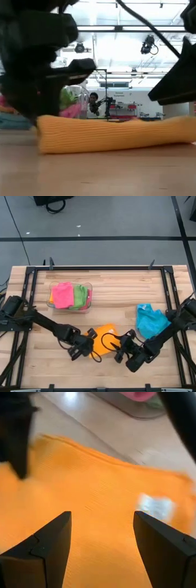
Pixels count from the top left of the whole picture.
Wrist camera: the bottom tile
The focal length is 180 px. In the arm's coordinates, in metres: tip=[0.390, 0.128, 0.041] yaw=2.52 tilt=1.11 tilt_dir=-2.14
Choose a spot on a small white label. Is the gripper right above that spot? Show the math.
Small white label: at (156, 506)
Where the gripper would land: (108, 555)
Error right in the picture ≈ 0.051 m
Error up in the picture ≈ 0.046 m
Picture right, in the arm's axes = (cos(yaw), sin(yaw)) = (cos(2.52), sin(2.52)) = (-0.813, 0.582)
Picture up, in the arm's axes = (-sin(yaw), cos(yaw)) = (-0.582, -0.813)
Move = error right * picture right + error up * picture up = 0.051 * (-0.813, 0.582) + 0.046 * (-0.582, -0.813) = (-0.068, -0.008) m
Target = tip + move = (0.390, 0.128) + (-0.068, -0.008) = (0.322, 0.120) m
Distance to move = sqrt((-0.068)^2 + (-0.008)^2) = 0.068 m
Lined up (within 0.02 m)? 0.068 >= 0.02, so no
